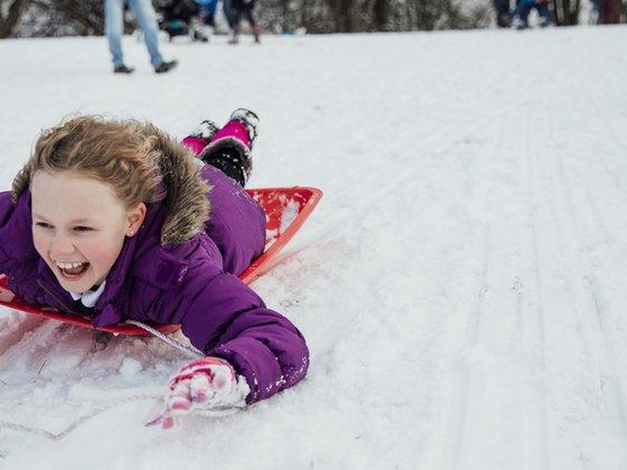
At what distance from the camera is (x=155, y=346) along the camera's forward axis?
1882 mm

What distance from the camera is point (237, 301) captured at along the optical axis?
161 centimetres

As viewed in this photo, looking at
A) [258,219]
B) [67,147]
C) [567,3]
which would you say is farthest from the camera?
[567,3]

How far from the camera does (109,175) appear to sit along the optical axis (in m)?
1.55

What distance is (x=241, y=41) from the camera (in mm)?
10733

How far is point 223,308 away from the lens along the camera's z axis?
62.9 inches

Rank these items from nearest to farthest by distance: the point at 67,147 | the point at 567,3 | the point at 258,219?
the point at 67,147 → the point at 258,219 → the point at 567,3

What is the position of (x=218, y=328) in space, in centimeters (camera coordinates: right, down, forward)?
(-24, 24, 160)

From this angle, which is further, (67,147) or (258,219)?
(258,219)

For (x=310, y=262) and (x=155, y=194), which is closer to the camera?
(x=155, y=194)

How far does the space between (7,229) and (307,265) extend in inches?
43.2

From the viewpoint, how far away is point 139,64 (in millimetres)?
7508

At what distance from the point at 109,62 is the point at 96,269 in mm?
6575

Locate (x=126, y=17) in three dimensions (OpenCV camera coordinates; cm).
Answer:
(-574, -670, 1933)

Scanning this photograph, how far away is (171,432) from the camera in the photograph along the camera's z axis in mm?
1516

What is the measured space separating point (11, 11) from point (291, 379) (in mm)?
16252

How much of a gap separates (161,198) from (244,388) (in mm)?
590

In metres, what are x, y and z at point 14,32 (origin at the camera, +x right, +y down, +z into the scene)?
(-7.74, -5.26, 16.35)

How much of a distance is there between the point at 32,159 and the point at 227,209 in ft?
2.13

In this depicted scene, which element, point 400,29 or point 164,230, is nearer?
point 164,230

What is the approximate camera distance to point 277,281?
91.9 inches

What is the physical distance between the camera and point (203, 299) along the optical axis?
1626mm

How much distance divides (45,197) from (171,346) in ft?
1.90
